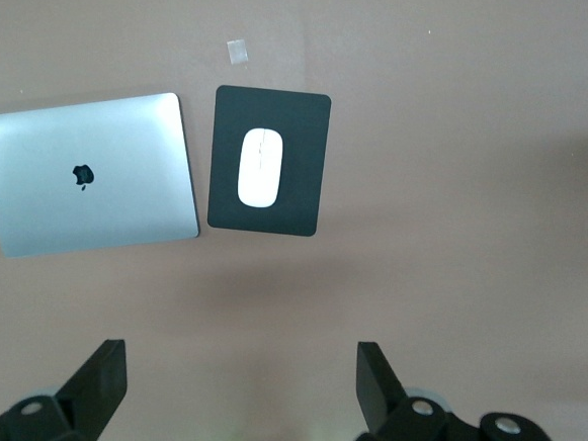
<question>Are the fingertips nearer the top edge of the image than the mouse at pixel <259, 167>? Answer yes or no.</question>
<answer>No.</answer>
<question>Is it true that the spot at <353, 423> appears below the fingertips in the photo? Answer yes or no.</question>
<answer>Yes.</answer>
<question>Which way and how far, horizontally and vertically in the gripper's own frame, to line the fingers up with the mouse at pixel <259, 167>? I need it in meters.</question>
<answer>It's 0.001 m left and 0.077 m up.</answer>
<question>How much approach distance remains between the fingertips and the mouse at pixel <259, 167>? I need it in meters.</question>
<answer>Still 0.403 m.</answer>
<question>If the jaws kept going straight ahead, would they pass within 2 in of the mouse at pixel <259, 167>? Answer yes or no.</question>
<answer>No.</answer>
